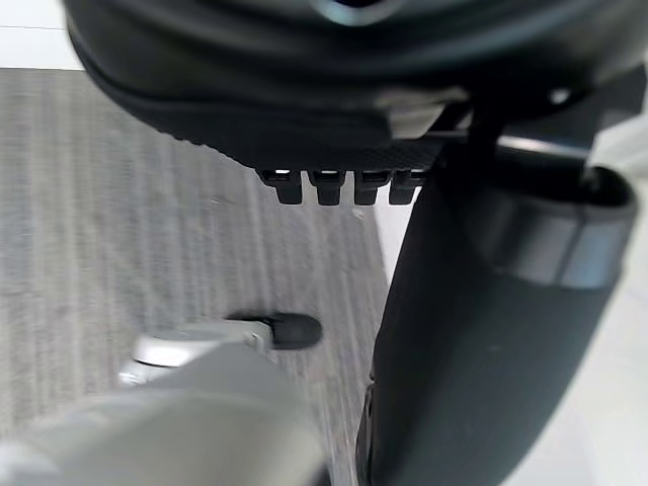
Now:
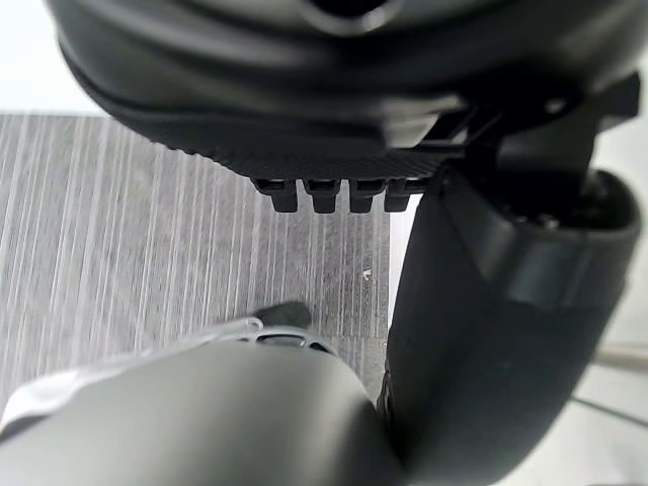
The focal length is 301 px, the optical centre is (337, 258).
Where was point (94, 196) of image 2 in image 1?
[67, 157]
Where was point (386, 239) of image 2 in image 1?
hidden
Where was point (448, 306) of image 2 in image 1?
on the gripper
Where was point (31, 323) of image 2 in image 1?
[8, 304]
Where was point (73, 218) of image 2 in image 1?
[44, 182]
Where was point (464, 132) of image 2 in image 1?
on the gripper
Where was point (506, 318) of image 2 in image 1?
on the gripper
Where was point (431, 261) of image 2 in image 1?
on the gripper
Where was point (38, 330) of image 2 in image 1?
[19, 311]
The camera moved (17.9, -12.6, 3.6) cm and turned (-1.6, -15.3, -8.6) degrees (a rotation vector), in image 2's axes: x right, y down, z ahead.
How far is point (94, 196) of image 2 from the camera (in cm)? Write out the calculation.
In image 1: (67, 157)
Lens distortion: small
Without the rotation = (67, 157) rotated by (1.6, 15.3, 8.6) degrees = (199, 137)
Shift in x = 199 - 94 = 105 px
Pixels from centre = 199 - 337 = -138 px
Depth = (focal length * move right - pixels from centre * move ahead) / shift = (301 * 17.9 - (-138) * 3.6) / 105 = (5387.9 - (-496.8)) / 105 = 5884.7 / 105 = 56.0 cm
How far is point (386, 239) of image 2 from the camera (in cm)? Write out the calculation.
In image 1: hidden, so can't triangulate
Depth: about 60.6 cm
